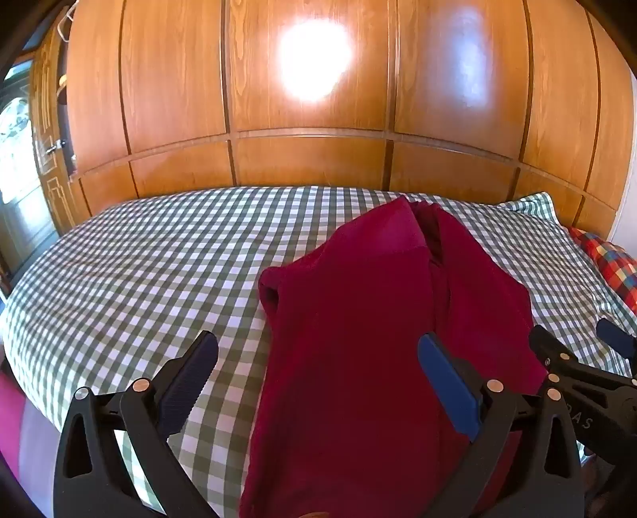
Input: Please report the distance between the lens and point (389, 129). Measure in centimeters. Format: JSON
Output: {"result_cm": 49.5}
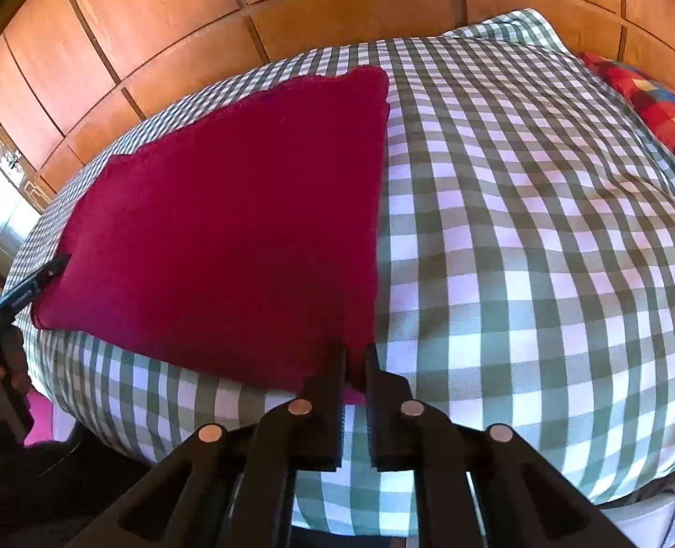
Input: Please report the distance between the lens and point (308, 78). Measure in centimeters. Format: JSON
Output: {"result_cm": 21.9}
